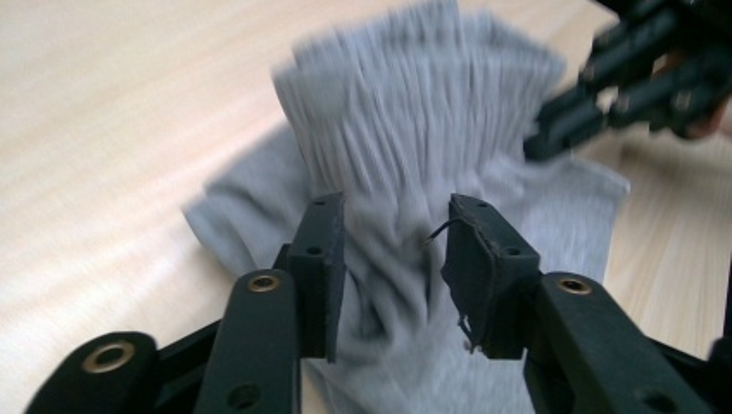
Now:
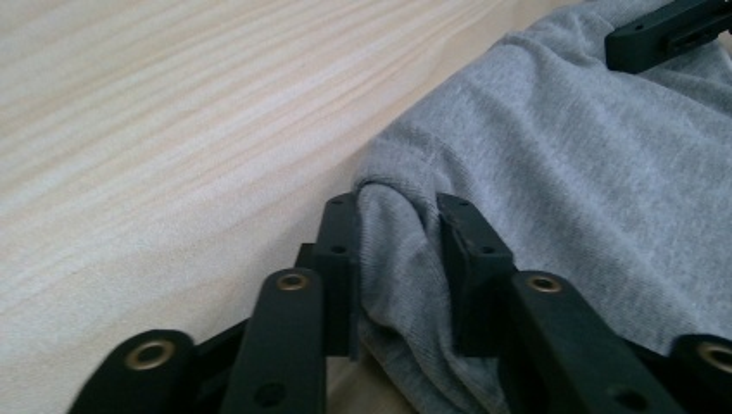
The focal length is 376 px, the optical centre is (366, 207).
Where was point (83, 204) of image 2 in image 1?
[44, 209]
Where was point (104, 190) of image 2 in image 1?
[59, 199]
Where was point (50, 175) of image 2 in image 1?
[20, 191]
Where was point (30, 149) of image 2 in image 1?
[4, 175]
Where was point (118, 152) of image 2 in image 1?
[69, 174]
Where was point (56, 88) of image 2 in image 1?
[21, 134]
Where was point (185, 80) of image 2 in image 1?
[118, 121]
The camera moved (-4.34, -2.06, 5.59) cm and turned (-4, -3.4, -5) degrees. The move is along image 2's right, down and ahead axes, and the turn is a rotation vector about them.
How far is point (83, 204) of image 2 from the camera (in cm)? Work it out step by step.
Match in image 1: (44, 209)
Lens distortion: small
With the camera's turn undone = (44, 209) rotated by (4, 3.4, 5) degrees = (82, 157)
Disparity in y = 157 - 204 = -47 px
Pixels from centre = 157 - 207 = -50 px
Depth = (focal length * move down - pixels from centre * move ahead) / disparity = (376 * (-2.06) - (-50) * 5.59) / (-47) = (-774.56 - (-279.5)) / (-47) = -495.06 / (-47) = 10.5 cm
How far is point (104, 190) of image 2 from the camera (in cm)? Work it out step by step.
Match in image 1: (59, 199)
Lens distortion: small
With the camera's turn undone = (59, 199) rotated by (4, 3.4, 5) degrees = (96, 149)
Disparity in y = 149 - 190 = -41 px
Pixels from centre = 149 - 207 = -58 px
Depth = (focal length * move down - pixels from centre * move ahead) / disparity = (376 * (-2.06) - (-58) * 5.59) / (-41) = (-774.56 - (-324.22)) / (-41) = -450.34 / (-41) = 11.0 cm
